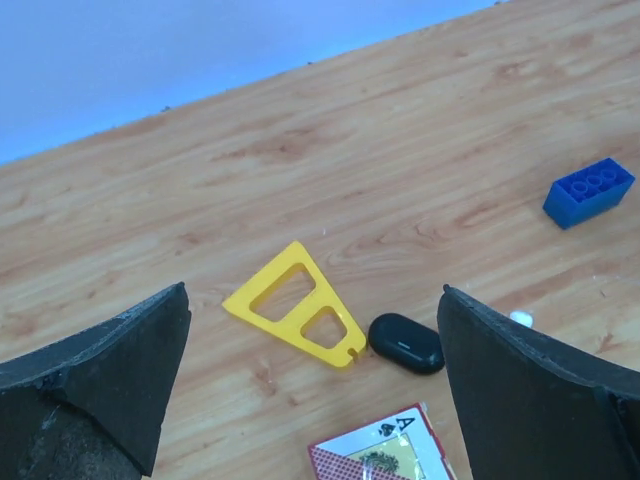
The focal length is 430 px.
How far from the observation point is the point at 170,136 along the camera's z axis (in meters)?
0.57

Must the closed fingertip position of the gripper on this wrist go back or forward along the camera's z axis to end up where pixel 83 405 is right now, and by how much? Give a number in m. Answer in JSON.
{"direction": "back", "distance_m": 0.068}

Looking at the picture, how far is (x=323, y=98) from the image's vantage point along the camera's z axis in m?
0.58

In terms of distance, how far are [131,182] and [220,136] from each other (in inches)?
4.90

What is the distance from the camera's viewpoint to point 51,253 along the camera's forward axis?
18.81 inches

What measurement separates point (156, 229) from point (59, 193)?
0.16 metres

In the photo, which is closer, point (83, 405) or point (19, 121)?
point (83, 405)

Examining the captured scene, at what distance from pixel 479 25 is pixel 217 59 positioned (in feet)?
1.26

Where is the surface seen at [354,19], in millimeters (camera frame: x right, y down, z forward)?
(49, -317, 622)

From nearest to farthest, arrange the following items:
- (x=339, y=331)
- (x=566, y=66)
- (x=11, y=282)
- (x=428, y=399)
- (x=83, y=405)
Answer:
(x=83, y=405), (x=428, y=399), (x=339, y=331), (x=11, y=282), (x=566, y=66)

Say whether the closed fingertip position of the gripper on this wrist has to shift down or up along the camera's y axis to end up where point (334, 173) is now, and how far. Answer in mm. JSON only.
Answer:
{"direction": "up", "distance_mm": 95}

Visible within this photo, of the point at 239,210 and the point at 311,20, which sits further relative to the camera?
the point at 311,20

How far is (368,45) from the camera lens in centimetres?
64.1

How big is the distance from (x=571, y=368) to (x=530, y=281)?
1.103 feet

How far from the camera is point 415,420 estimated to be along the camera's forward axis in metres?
0.31

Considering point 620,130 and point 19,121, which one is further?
point 19,121

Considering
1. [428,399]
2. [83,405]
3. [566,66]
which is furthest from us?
[566,66]

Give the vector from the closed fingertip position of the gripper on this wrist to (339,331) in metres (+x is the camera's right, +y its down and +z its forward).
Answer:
(0.019, 0.062, 0.233)

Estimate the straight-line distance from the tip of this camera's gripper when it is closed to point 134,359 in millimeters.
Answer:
63

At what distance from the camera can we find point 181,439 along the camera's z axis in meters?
0.35

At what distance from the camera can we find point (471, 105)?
0.54 meters

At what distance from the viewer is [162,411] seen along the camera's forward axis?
0.12m

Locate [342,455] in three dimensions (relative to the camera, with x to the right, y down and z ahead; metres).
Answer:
(0.016, 0.154, 0.307)

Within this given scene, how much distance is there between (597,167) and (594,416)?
415 millimetres

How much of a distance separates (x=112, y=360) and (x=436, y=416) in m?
0.30

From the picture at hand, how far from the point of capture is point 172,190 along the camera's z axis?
513mm

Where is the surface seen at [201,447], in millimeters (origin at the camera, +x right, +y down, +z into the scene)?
(-95, 165, 341)
